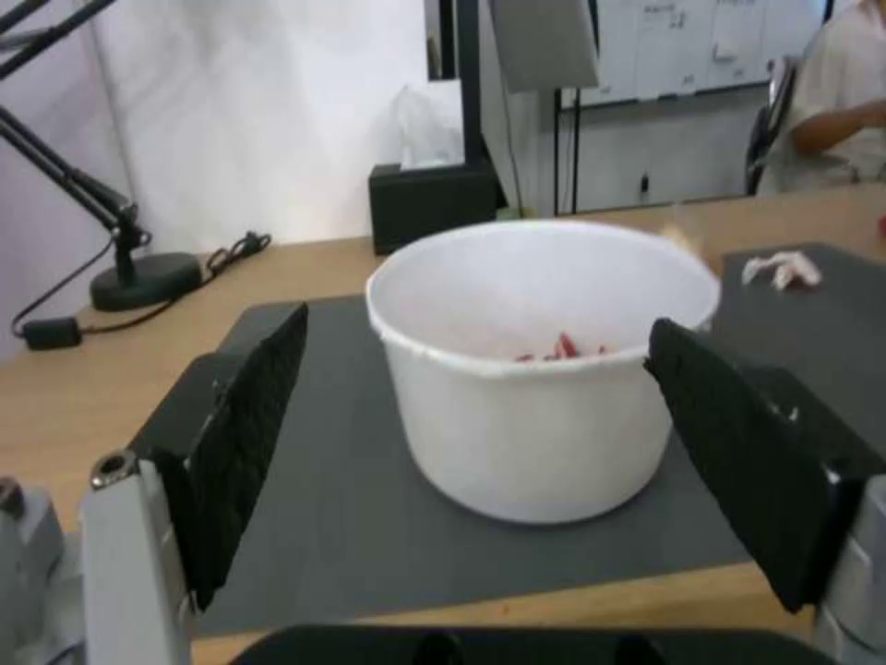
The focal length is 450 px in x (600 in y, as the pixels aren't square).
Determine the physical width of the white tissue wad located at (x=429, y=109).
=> 0.102 m wide.
